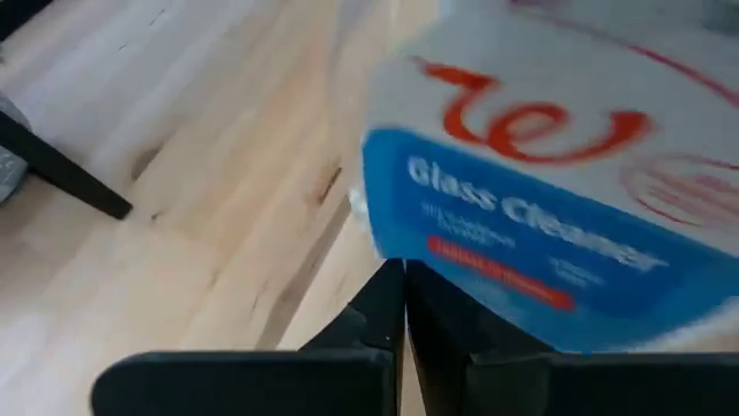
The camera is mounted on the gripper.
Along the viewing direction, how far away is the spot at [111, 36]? 30.4 centimetres
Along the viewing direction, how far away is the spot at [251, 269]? 18.8 centimetres
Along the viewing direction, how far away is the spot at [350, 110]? 22.6 centimetres
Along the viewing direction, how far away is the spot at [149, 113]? 25.3 centimetres
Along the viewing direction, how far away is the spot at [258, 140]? 22.7 centimetres
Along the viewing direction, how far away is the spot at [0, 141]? 15.3 centimetres
